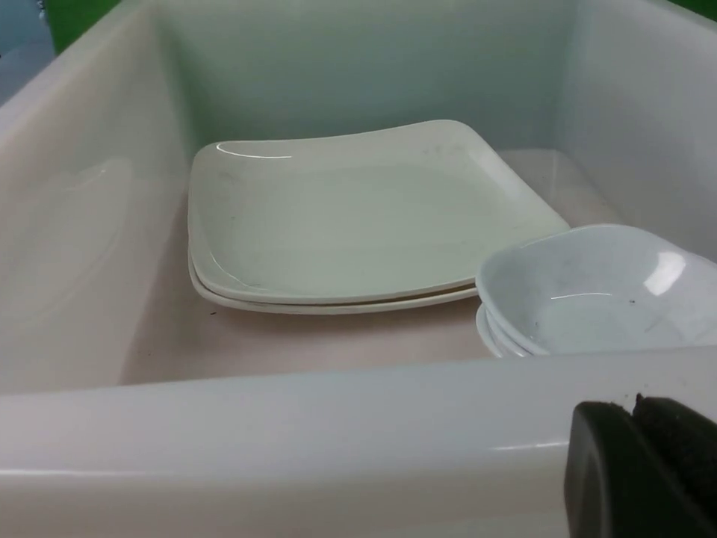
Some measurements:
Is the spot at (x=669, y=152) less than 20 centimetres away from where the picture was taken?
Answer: No
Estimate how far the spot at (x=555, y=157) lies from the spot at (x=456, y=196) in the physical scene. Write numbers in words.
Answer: Fourteen centimetres
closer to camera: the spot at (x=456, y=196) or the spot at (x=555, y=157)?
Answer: The spot at (x=456, y=196)
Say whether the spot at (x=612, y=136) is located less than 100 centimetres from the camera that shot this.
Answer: Yes
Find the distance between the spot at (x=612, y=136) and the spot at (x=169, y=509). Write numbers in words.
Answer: Forty-four centimetres
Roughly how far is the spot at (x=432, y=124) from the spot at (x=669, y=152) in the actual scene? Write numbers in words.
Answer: Twenty centimetres
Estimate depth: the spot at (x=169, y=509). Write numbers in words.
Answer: Fourteen centimetres
